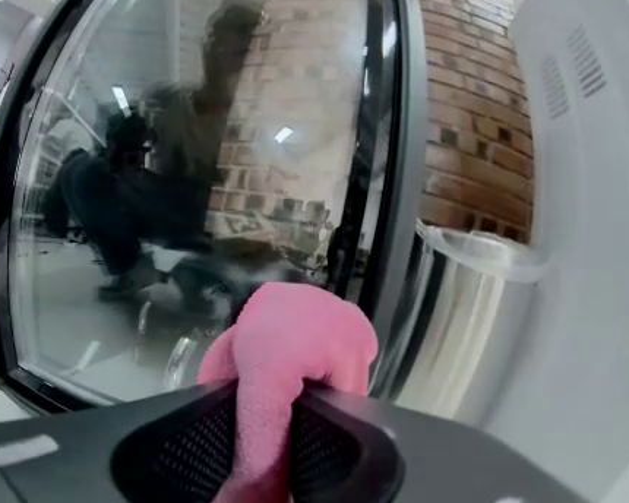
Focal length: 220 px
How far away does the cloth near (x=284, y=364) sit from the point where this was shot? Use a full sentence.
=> The camera depth at the cloth near (x=284, y=364) is 79 millimeters.
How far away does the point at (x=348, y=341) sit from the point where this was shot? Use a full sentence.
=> The camera depth at the point at (x=348, y=341) is 102 millimeters.
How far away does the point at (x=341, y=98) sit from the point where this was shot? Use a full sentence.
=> The camera depth at the point at (x=341, y=98) is 162 millimeters.
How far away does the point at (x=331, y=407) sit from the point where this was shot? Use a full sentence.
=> The camera depth at the point at (x=331, y=407) is 69 millimeters.
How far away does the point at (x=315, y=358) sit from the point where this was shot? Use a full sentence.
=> The camera depth at the point at (x=315, y=358) is 86 millimeters.
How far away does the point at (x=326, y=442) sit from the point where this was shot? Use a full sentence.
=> The camera depth at the point at (x=326, y=442) is 64 millimeters.
